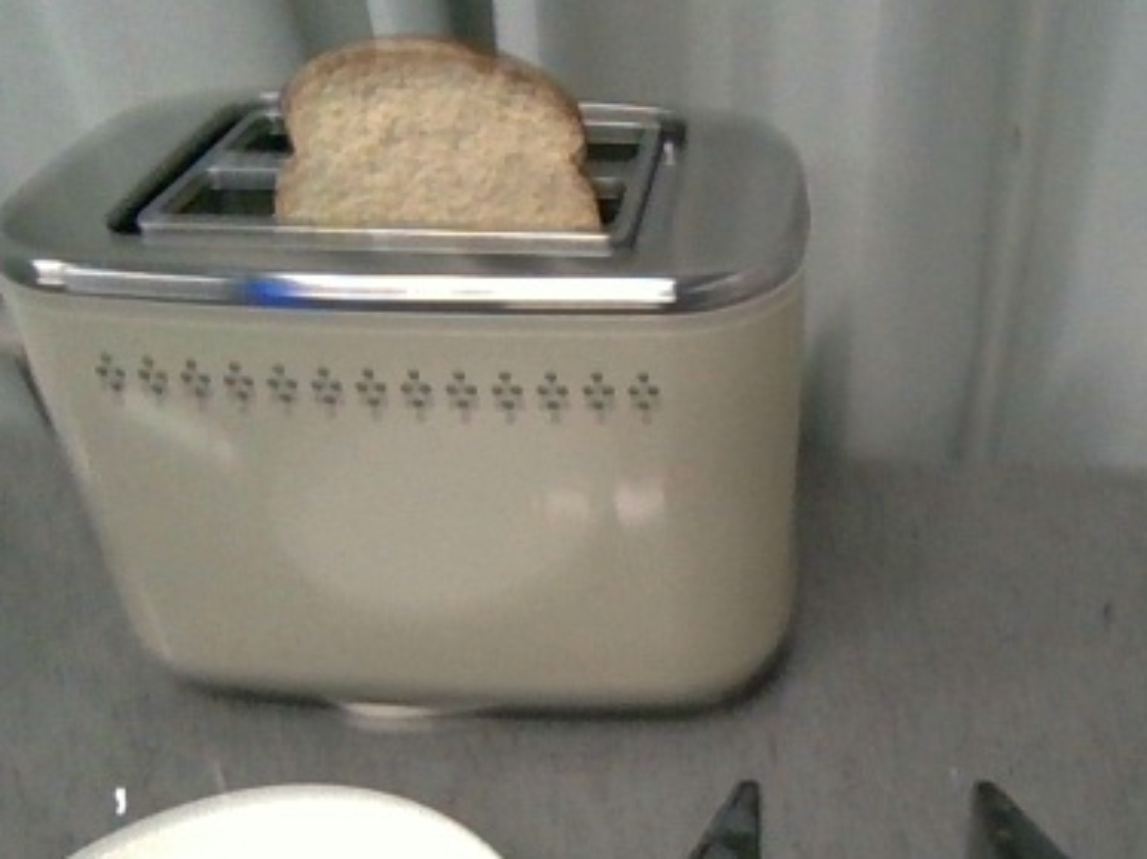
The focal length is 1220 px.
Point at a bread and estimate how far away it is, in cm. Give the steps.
Location: (414, 129)
Edges: (290, 130), (583, 136)
Apparent size = √((583 − 290)² + (136 − 130)²) = 293 px
Real size ≈ 9.0 cm
Distance from the camera = focal length × real size / apparent size = 1220 × 9.0 / 293 = 37.5 cm
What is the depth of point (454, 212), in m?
0.37
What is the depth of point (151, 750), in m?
0.44
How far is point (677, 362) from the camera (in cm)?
35.8
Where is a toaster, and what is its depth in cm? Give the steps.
Location: (393, 466)
Edges: (37, 393), (795, 413)
Apparent size = √((795 − 37)² + (413 − 393)²) = 758 px
Real size ≈ 24.0 cm
Distance from the camera = focal length × real size / apparent size = 1220 × 24.0 / 758 = 38.6 cm
